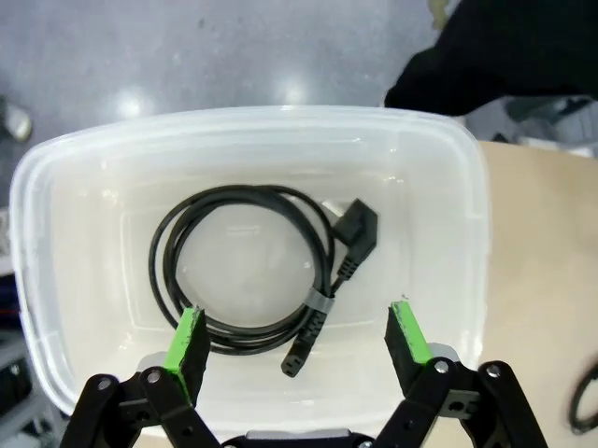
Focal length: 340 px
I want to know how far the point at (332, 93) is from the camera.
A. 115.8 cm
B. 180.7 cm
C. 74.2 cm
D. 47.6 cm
A

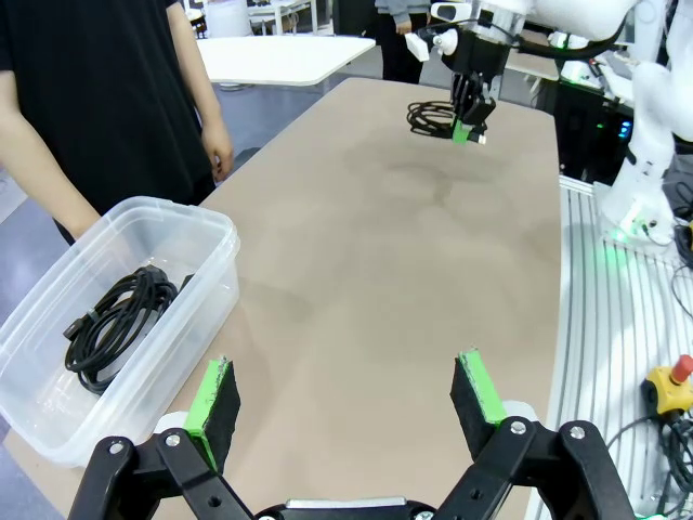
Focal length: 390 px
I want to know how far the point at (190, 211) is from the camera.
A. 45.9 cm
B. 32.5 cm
A

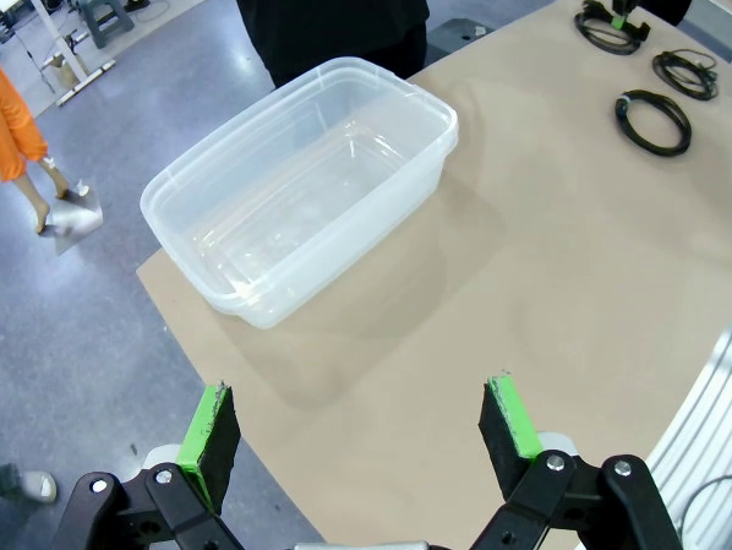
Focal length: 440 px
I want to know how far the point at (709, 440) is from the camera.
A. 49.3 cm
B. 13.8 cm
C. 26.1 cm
A

